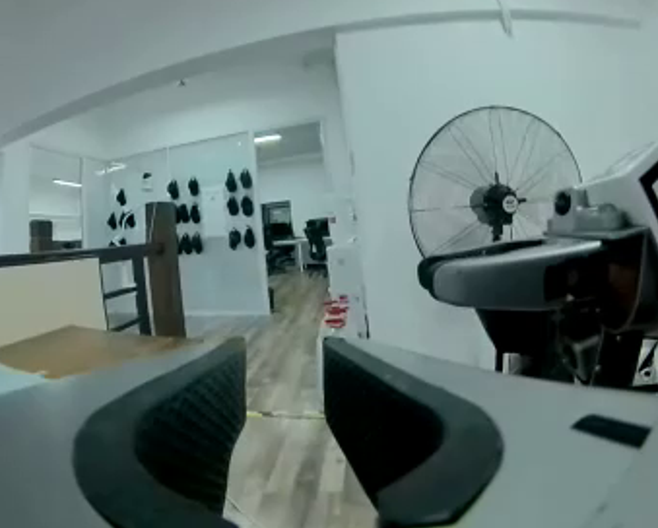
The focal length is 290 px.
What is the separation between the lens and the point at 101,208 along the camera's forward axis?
134.84 inches

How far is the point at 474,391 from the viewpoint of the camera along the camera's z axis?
7.8cm

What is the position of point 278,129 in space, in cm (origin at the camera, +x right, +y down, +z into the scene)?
(-58.3, -160.9, 320.5)

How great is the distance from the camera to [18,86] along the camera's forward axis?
1515 millimetres

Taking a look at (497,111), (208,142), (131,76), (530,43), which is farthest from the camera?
(208,142)

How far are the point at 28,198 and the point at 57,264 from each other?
2.862 metres

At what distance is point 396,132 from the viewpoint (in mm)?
1439

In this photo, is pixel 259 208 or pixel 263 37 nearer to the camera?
pixel 263 37

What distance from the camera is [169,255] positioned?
1.665 meters

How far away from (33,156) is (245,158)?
278.0 centimetres

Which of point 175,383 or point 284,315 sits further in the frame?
point 284,315

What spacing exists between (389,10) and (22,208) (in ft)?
13.151

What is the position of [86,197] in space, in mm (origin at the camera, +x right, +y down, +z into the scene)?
(-3354, -795, 3161)

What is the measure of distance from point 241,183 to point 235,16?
7.162 ft

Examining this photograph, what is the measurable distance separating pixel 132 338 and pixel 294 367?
61.46 inches

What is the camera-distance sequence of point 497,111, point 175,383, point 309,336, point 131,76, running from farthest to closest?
point 309,336 → point 131,76 → point 497,111 → point 175,383

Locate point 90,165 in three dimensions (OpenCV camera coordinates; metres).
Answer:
(-3.390, -1.268, 3.169)

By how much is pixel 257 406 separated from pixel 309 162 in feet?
10.698

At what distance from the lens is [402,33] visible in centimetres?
129.8

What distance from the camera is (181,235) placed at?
3478 millimetres

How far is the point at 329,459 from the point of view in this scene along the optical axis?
127.9 centimetres

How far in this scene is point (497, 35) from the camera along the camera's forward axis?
1227 mm

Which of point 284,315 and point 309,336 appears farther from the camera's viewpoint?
point 284,315
